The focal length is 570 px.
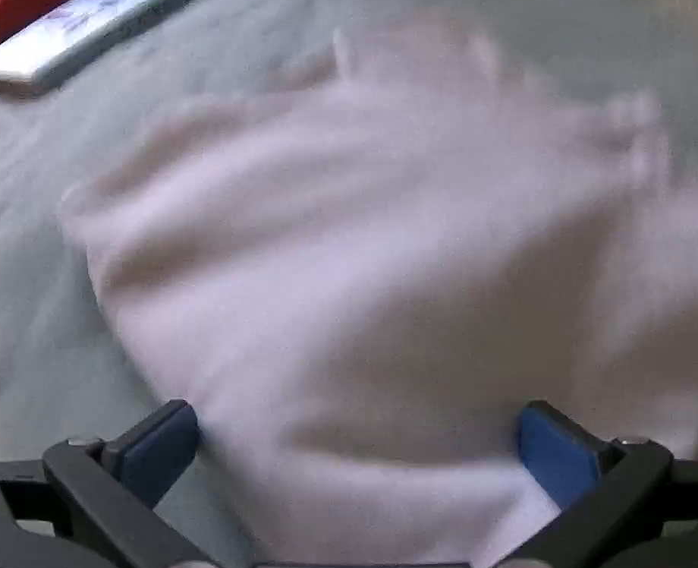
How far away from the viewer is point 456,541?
0.122 m

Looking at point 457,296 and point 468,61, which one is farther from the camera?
point 468,61

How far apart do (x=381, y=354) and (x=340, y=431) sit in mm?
25

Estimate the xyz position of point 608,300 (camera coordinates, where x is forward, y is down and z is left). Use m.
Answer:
(0.165, 0.005, -0.081)

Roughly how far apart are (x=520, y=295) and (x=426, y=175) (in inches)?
2.47

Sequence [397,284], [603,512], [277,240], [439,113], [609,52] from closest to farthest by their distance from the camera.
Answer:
[603,512] < [397,284] < [277,240] < [439,113] < [609,52]

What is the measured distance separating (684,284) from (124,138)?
309 mm

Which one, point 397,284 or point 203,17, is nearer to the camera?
point 397,284

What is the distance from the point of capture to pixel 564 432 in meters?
0.119

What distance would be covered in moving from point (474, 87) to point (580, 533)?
0.214 meters

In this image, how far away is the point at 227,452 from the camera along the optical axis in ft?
0.478

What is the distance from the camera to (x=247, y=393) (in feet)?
0.505

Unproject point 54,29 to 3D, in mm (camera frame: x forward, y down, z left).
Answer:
(505, -272, 318)

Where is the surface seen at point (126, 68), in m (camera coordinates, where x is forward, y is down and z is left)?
(0.416, -0.175, 0.183)

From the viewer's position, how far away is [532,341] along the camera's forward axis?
15.9cm

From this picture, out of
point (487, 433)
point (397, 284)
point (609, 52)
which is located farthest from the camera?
point (609, 52)

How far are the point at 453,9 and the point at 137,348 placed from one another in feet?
1.149

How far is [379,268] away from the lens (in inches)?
6.89

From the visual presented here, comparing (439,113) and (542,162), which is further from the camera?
(439,113)

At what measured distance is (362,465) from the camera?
138 millimetres

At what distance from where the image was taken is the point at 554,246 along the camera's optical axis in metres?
0.172

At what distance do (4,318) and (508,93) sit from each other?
252 millimetres

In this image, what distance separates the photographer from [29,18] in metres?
0.605
